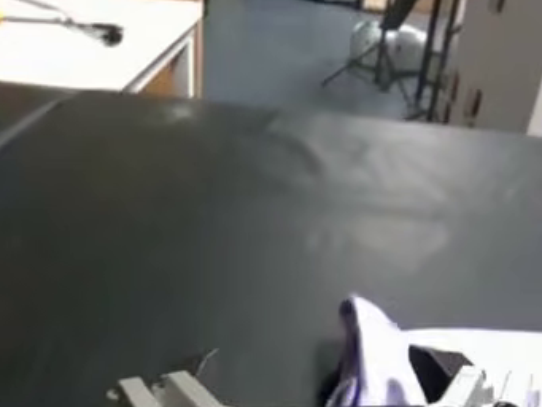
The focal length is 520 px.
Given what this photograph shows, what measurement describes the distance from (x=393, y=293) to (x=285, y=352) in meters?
0.082

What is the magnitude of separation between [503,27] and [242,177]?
50.64 inches

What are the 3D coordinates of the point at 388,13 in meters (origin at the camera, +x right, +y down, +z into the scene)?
(0.802, -1.280, 3.573)

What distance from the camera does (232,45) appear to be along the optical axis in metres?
4.026

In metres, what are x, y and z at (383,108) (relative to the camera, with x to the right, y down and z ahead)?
(0.662, -0.547, 3.053)

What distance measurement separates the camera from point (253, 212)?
1.231ft

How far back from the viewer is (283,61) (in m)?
3.754

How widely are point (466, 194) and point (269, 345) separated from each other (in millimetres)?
235

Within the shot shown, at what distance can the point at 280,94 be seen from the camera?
10.333 ft

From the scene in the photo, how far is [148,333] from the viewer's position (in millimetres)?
267

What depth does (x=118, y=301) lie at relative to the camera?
0.937 feet

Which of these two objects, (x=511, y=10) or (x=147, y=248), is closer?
(x=147, y=248)

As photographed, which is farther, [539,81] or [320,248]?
[539,81]

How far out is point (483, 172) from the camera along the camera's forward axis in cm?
45.6

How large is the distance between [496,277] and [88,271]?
0.823 ft

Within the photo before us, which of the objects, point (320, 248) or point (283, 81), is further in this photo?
point (283, 81)

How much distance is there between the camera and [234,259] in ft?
1.065
